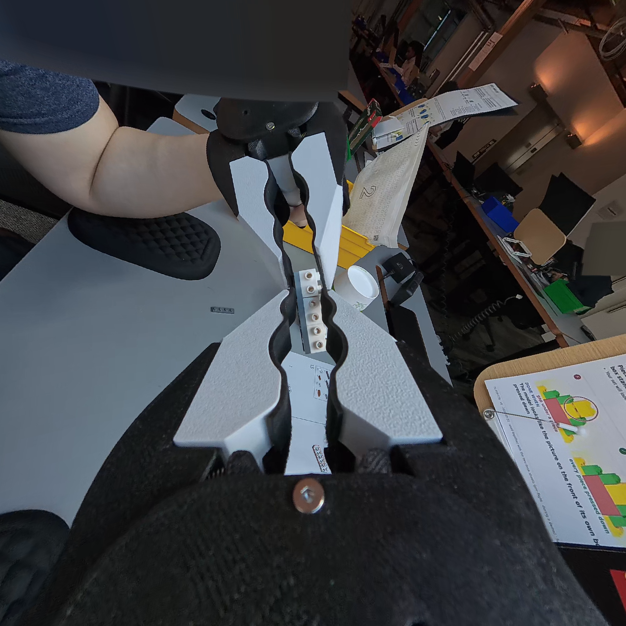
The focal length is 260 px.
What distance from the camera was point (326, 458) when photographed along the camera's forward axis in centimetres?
35.1

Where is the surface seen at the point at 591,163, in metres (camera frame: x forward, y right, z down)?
(4.759, 5.054, -2.703)

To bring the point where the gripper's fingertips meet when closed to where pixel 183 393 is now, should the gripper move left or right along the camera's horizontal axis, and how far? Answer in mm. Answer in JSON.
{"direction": "left", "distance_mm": 36}

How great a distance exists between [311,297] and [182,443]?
0.100 metres

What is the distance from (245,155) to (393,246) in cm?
39.3

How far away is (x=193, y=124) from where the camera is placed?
0.596m

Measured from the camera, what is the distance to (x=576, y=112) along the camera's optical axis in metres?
4.828

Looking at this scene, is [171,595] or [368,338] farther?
[368,338]

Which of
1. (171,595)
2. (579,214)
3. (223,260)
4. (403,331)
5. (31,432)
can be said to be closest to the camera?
(171,595)

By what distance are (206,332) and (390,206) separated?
419 millimetres

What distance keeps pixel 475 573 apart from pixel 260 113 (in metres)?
0.228

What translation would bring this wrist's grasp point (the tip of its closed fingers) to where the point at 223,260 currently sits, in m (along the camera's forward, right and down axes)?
(0.293, -0.150, -0.077)

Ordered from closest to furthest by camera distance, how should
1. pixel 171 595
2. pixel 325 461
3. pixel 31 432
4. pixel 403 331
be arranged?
1. pixel 171 595
2. pixel 31 432
3. pixel 325 461
4. pixel 403 331

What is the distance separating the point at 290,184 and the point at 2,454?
32.1 centimetres

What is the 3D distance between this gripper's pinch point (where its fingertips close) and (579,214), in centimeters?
206.1

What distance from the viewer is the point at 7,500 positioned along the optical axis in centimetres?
20.5

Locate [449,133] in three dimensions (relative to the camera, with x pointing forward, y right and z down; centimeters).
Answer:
(393.2, 203.8, -268.2)

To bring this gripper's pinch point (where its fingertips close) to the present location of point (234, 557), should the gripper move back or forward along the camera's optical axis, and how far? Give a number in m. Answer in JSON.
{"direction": "back", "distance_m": 0.110}

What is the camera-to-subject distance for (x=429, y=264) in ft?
8.921

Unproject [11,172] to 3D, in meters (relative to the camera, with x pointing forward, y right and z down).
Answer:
(0.365, -0.419, -0.195)

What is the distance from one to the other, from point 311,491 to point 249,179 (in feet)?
0.577

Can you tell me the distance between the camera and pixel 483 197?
2.344 m

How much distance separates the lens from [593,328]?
345.1 centimetres

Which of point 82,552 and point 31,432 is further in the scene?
point 31,432

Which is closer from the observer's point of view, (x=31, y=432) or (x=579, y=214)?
(x=31, y=432)

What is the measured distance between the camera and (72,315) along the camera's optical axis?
291 millimetres

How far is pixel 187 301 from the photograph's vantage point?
14.67 inches
